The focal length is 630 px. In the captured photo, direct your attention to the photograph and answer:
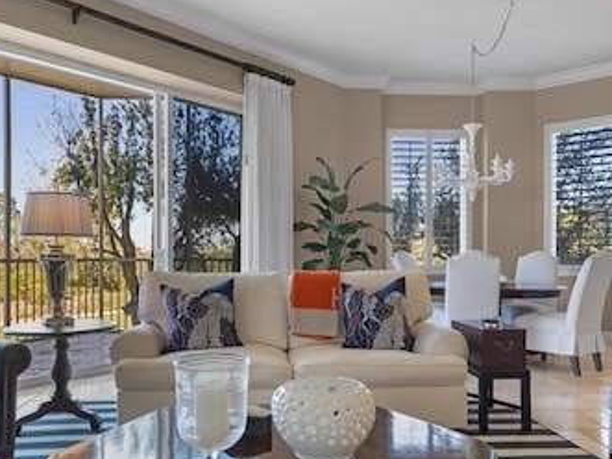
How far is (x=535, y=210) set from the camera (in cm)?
752

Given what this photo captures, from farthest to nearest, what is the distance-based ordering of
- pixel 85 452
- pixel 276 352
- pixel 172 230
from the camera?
1. pixel 172 230
2. pixel 276 352
3. pixel 85 452

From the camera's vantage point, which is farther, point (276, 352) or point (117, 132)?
point (117, 132)

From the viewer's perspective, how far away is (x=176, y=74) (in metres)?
5.21

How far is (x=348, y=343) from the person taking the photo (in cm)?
370

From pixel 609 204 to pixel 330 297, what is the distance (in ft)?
14.8

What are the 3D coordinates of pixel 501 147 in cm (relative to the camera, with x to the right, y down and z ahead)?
(225, -94, 748)

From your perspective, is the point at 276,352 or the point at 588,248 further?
the point at 588,248

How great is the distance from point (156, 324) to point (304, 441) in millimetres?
2122

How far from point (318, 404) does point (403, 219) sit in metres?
5.95

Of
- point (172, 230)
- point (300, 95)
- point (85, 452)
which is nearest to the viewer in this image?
point (85, 452)

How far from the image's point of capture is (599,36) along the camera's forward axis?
6.07 m

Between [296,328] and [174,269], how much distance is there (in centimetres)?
197

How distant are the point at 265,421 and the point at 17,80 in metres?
4.92

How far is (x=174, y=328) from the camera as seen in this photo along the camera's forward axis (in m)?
3.53

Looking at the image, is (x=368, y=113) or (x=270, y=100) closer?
(x=270, y=100)

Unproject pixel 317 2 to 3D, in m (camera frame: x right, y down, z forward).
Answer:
(0.08, -1.79, 5.10)

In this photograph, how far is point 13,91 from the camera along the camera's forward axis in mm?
5805

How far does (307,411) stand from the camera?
5.55 ft

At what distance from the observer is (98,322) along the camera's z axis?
3.70m

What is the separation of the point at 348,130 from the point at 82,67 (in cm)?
336

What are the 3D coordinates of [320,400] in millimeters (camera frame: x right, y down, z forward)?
(38, 467, 1699)

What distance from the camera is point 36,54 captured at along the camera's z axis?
4.50m
